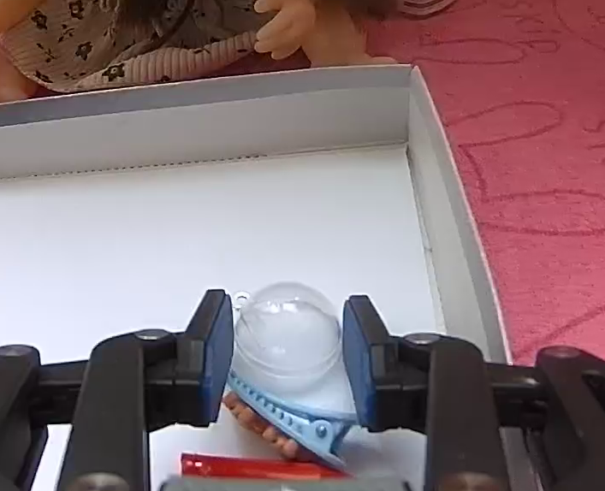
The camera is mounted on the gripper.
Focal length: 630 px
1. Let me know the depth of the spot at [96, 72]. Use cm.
Approx. 28.7 centimeters.
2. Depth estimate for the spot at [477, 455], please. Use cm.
Approx. 6.8 centimeters.
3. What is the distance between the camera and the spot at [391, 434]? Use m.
Approx. 0.159 meters.
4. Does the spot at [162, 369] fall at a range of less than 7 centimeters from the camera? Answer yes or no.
No.
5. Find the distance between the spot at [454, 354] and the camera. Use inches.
Approx. 3.8 inches.
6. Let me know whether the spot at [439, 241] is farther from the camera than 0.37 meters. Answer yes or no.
No.
